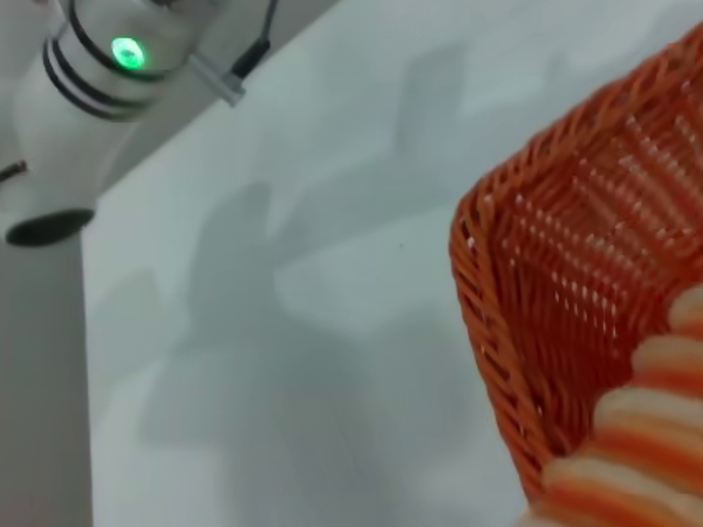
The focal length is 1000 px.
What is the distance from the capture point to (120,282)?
893 mm

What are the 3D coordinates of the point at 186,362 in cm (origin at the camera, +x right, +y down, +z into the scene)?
(-12.3, 7.4, 75.4)

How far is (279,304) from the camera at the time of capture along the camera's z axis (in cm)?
69.5

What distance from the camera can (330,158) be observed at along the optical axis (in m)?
0.71

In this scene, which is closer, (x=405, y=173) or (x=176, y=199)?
(x=405, y=173)

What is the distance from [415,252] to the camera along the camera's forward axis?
0.60 metres

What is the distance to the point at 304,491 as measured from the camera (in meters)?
0.59

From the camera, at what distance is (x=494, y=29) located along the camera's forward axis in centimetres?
61.9

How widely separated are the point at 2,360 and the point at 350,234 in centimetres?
52.8

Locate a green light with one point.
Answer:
(128,53)

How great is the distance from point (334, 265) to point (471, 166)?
0.13 metres

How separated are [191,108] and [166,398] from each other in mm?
306

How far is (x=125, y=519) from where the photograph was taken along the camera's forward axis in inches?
28.38

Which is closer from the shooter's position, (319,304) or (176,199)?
(319,304)

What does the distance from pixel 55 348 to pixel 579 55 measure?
0.71 metres

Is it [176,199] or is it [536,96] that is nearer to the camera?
[536,96]

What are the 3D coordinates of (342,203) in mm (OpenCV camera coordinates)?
(-6, -41, 681)

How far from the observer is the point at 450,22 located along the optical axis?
2.162ft
